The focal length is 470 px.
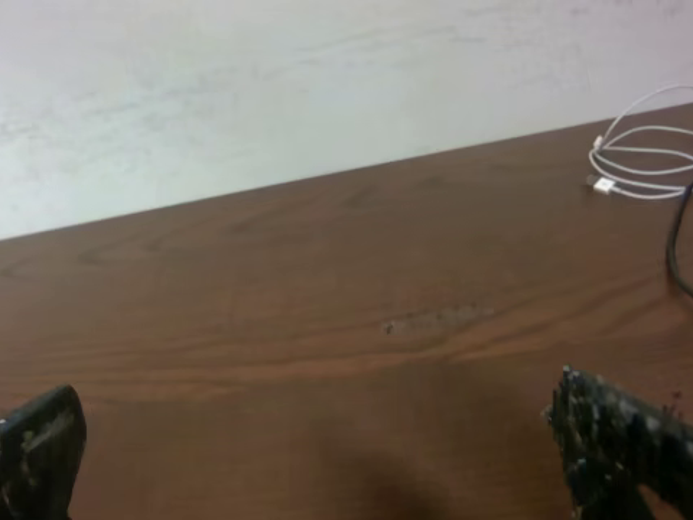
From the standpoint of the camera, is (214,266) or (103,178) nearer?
(214,266)

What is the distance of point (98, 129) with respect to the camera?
0.57 m

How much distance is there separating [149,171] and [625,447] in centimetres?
62.5

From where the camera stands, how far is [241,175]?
24.07 inches

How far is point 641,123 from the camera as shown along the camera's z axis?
1.875ft

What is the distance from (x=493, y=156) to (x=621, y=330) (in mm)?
300

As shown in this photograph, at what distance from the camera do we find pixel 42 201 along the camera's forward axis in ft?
2.02

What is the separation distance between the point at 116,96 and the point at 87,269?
8.46 inches

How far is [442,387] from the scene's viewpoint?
302 mm

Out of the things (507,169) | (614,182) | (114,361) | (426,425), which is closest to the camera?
(426,425)

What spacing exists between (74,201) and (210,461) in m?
0.49

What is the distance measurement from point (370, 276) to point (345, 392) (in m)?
0.13

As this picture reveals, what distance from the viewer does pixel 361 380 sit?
1.039ft

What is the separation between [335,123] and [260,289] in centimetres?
26.0

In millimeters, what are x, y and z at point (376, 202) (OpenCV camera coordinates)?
(31, -63, 523)

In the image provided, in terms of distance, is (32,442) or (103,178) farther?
(103,178)

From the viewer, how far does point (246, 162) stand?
23.75 inches

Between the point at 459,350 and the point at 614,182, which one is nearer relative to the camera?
the point at 459,350

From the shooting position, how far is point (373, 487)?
0.834ft

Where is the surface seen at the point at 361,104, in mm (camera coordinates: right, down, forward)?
(17, -189, 572)

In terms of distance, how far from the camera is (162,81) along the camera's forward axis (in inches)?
21.38

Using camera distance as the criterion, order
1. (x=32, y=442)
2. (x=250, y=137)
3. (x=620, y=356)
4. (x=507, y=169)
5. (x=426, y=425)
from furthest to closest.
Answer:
1. (x=250, y=137)
2. (x=507, y=169)
3. (x=620, y=356)
4. (x=426, y=425)
5. (x=32, y=442)

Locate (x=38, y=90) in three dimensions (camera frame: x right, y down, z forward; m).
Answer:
(-0.378, -0.209, 0.539)
